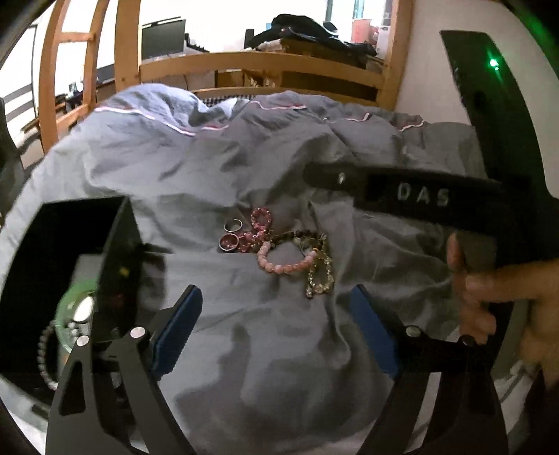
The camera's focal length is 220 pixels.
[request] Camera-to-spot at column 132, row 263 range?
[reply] Estimated at 15 cm.
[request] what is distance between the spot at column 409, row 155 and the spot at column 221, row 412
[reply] ~40 cm
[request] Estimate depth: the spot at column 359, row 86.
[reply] Depth: 76 cm.
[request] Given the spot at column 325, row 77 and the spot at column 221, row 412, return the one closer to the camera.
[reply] The spot at column 221, row 412 is closer.
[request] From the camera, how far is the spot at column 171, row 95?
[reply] That's 37 cm.
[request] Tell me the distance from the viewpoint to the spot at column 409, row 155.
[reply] 29 cm, roughly.
